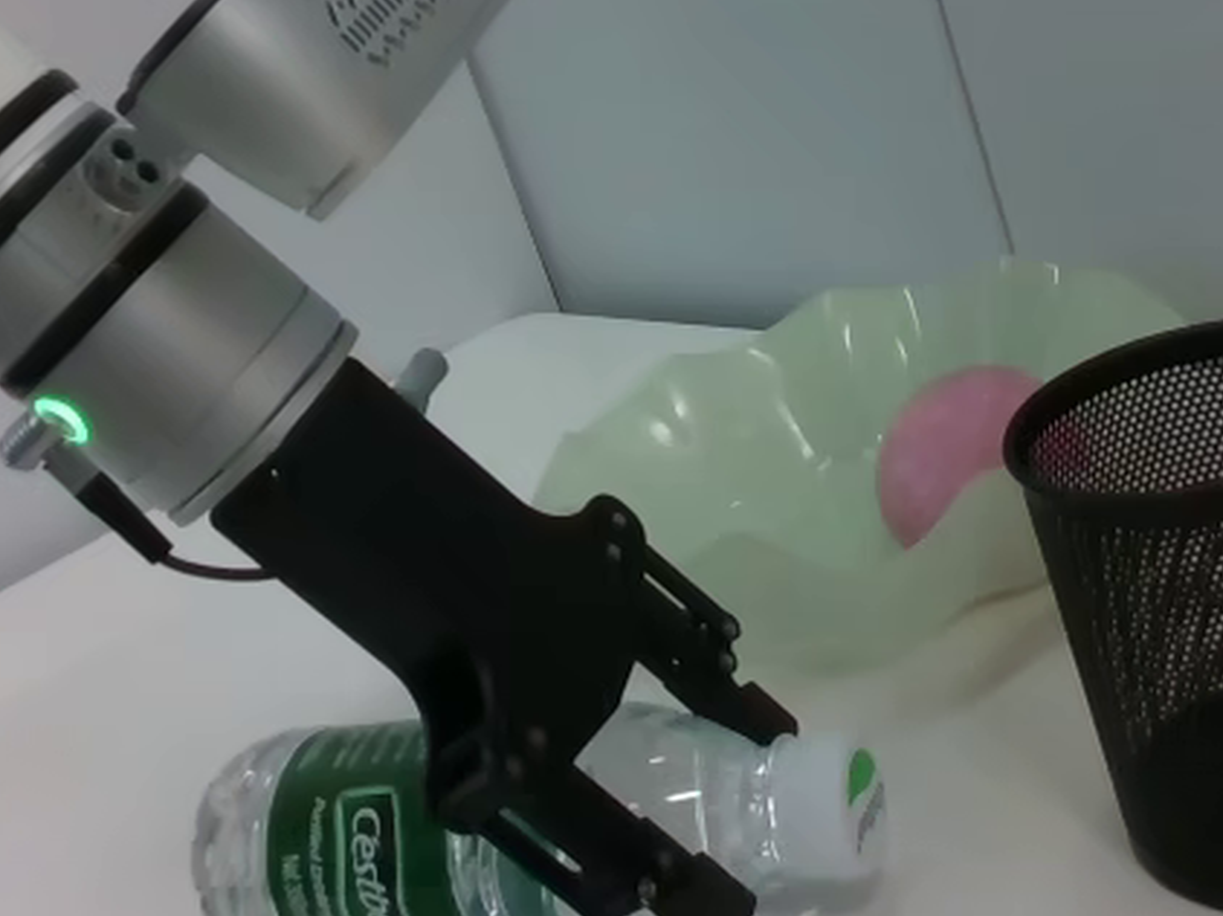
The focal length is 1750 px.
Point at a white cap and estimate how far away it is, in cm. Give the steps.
Position in the image: (827, 784)
Edge pixels: (828, 737), (828, 879)
Size in the image = 879 - 737 = 142 px
Physical size ≈ 3.3 cm
Distance from the camera = focal length · physical size / size in the image = 1750 · 3.3 / 142 = 40.7 cm
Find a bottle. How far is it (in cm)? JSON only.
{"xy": [326, 871], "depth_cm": 43.3}
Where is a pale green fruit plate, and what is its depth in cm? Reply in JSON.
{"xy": [743, 450], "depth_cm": 64.7}
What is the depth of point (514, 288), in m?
1.02
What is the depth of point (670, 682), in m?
0.42
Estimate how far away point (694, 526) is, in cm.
62.4
